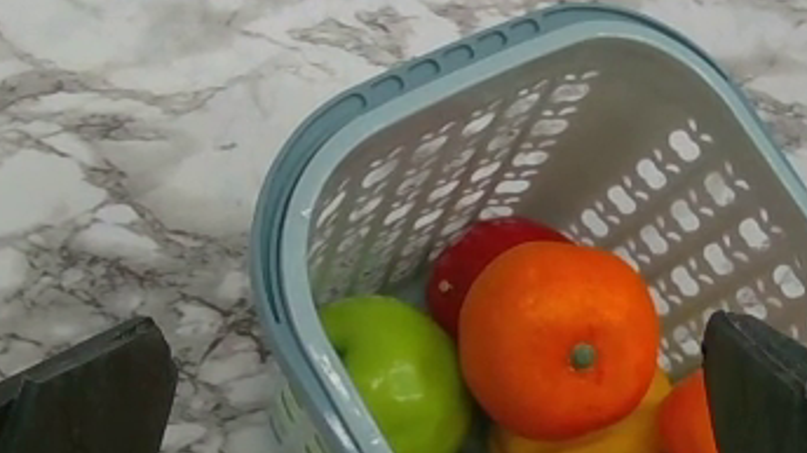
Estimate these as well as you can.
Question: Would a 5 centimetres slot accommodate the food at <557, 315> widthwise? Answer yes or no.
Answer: No.

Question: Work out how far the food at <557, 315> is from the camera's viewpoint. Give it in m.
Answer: 0.324 metres.

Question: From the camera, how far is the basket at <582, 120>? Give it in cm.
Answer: 36.9 centimetres.

